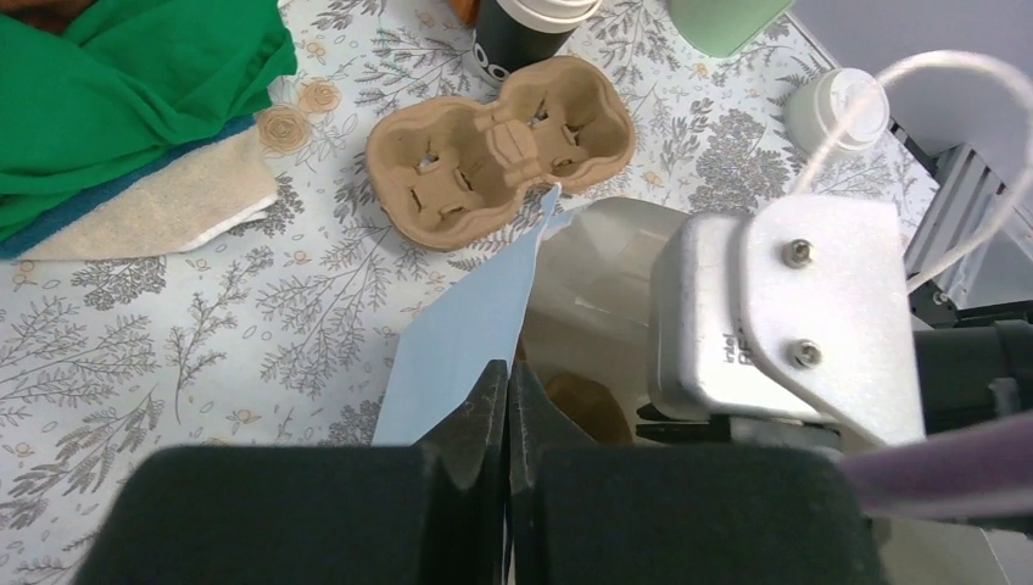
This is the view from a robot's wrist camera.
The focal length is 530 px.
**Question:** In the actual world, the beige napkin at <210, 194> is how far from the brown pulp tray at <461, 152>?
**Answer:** 18.1 cm

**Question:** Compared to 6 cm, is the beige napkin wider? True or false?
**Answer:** false

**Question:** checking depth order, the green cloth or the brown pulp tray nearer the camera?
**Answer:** the green cloth

